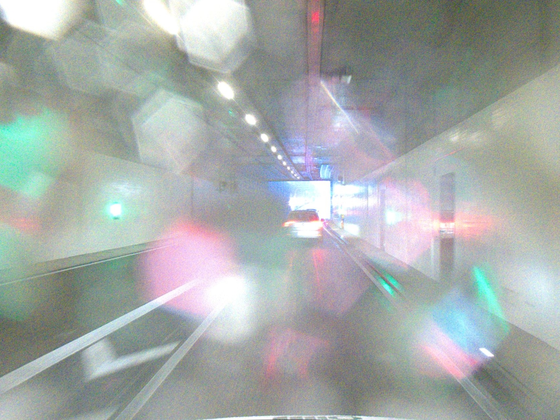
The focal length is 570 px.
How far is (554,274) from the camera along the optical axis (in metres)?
6.48

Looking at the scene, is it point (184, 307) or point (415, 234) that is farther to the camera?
point (415, 234)

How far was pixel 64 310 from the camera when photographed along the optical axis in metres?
8.02

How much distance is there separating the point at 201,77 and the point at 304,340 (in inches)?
413

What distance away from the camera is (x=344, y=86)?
56.5ft

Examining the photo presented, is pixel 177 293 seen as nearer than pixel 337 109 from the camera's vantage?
Yes

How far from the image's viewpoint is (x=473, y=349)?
627cm

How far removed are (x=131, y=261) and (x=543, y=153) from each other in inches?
460

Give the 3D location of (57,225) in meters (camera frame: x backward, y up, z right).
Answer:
(-15.33, -0.41, -6.01)

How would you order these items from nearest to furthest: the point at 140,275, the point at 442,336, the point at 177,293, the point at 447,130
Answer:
the point at 442,336 → the point at 177,293 → the point at 447,130 → the point at 140,275

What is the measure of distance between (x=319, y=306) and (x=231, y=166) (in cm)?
3683

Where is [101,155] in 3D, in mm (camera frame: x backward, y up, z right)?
(-18367, 1674, -5771)

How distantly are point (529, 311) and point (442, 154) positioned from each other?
5.18 m

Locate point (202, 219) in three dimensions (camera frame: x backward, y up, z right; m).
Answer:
(-33.63, -0.54, -4.62)

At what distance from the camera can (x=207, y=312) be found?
27.0 feet

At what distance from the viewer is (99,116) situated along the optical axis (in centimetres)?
1817

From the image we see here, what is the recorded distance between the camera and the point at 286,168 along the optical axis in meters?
51.5

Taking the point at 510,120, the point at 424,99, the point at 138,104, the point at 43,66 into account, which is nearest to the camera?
the point at 510,120

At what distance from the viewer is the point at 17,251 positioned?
44.0 ft

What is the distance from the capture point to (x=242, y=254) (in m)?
18.5

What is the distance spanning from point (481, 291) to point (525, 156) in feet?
8.72

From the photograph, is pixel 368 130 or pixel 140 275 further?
pixel 368 130

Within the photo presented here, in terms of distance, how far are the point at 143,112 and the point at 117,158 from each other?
8.62ft
